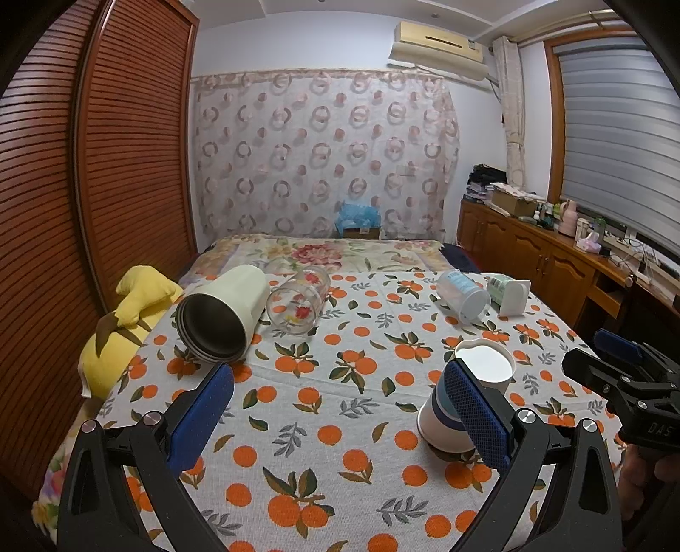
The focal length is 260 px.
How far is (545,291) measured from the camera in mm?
1215

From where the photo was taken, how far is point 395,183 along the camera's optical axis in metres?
2.11

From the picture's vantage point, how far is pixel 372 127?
1889mm

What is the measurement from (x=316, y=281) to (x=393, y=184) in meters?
2.04

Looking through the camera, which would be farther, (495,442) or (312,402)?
(312,402)

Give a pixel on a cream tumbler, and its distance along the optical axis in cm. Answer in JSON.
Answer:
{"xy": [221, 314], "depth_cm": 31.9}

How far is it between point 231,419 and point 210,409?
158 millimetres

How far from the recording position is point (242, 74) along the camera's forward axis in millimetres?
1556

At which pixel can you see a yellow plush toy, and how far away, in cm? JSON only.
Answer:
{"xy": [123, 327], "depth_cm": 42.1}

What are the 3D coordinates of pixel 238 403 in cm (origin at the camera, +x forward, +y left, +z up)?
(22.8, 10.1, -11.3)

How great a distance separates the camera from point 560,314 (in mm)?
1085

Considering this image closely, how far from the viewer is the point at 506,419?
64mm

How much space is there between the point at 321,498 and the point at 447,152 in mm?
2484

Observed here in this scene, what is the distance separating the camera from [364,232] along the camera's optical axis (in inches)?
81.62

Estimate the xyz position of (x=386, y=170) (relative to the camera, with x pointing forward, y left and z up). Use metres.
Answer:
(2.065, -0.394, 1.028)

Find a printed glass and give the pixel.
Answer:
(300, 304)

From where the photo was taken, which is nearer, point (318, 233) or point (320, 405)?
point (320, 405)

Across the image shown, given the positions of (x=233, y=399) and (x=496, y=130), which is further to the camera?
(x=496, y=130)

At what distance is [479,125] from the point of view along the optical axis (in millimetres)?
1853

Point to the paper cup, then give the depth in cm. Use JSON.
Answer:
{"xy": [442, 423], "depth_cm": 17.3}

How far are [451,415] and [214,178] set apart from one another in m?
2.40
